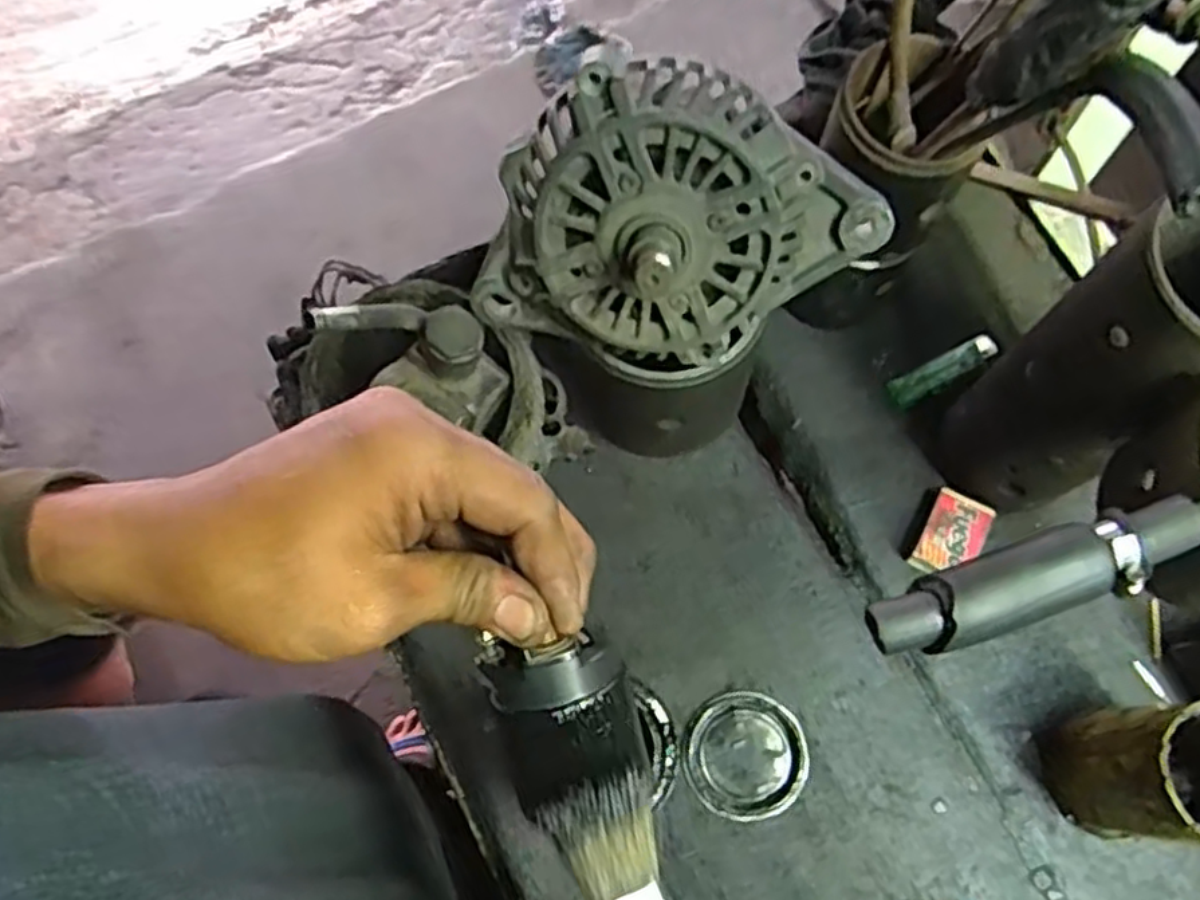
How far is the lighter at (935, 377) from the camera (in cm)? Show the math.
Opposite edges: (890, 400), (997, 344)
True size ~ 8.2 cm
Apparent size = sqrt((997 - 890)**2 + (400 - 344)**2) = 121 px
Focal length ~ 860 px
Depth = focal length * true size / apparent size = 860 * 8.2 / 121 = 58.3 cm
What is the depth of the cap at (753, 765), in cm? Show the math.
Opposite edges: (745, 690), (745, 824)
True size ~ 8.2 cm
Apparent size = 824 - 690 = 134 px
Depth = focal length * true size / apparent size = 860 * 8.2 / 134 = 52.6 cm
